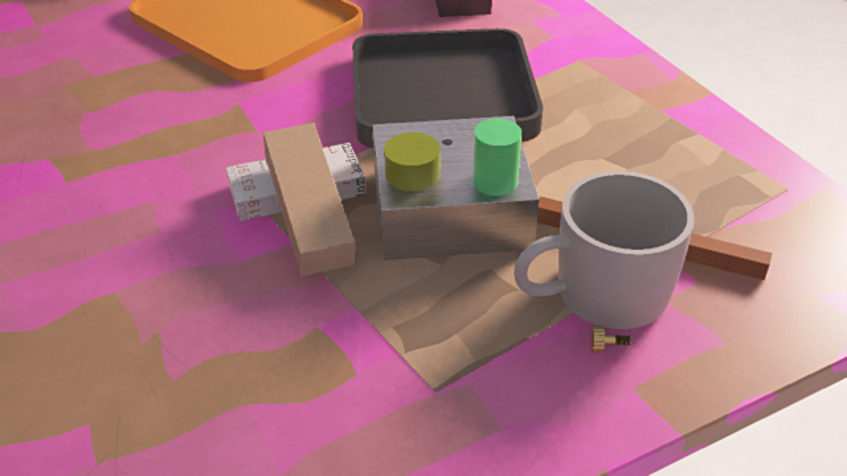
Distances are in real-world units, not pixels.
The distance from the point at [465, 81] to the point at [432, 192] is 253 millimeters.
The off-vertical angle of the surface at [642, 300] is 4°.
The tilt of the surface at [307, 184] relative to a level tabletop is 14°.
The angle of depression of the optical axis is 41°.
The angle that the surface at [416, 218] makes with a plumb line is 0°.
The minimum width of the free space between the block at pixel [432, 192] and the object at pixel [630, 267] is 28 millimeters.
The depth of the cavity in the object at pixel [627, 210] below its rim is 75 millimeters.
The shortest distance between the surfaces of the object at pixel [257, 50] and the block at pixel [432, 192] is 201 millimeters.
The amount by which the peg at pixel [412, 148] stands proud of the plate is 26 millimeters.
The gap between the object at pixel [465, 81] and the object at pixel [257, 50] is 43 millimeters.
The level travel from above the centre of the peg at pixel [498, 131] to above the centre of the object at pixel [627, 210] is 116 millimeters.
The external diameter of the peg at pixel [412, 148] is 45 millimeters.
